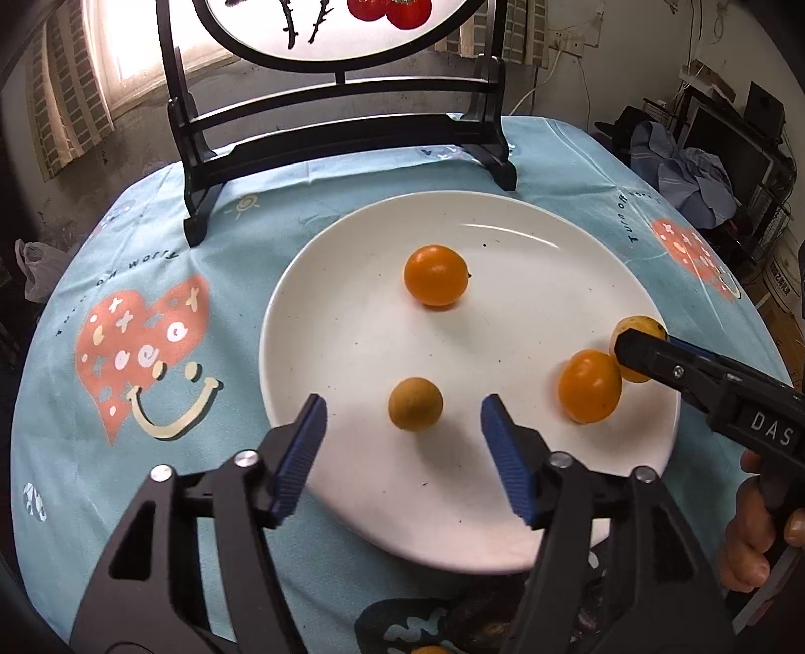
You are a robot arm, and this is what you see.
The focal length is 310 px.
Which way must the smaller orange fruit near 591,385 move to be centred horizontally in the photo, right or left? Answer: Left
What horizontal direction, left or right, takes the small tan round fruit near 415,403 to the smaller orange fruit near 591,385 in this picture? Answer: Right
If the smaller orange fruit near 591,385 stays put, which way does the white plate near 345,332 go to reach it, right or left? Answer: Right
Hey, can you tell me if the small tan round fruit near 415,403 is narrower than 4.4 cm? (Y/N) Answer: Y
